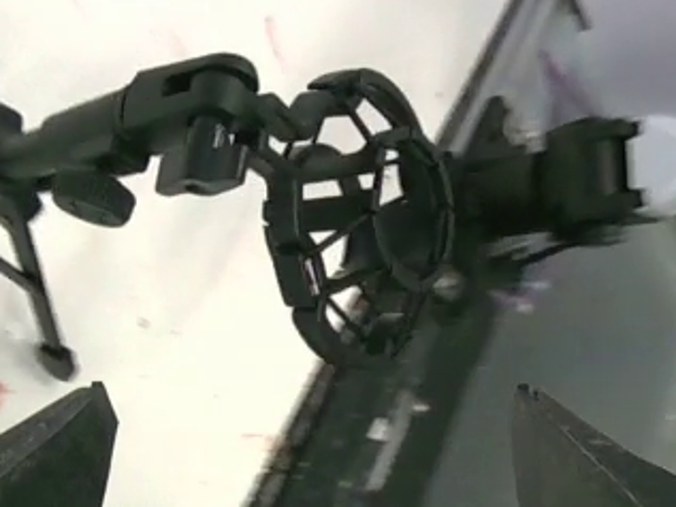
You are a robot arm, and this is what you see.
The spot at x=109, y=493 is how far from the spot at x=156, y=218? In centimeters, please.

roughly 14.0 centimeters

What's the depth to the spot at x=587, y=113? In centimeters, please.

roughly 87.7 centimeters

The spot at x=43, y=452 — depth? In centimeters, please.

roughly 11.6 centimeters

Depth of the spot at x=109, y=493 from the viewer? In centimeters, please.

roughly 39.8 centimeters

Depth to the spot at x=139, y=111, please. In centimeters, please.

roughly 21.1 centimeters

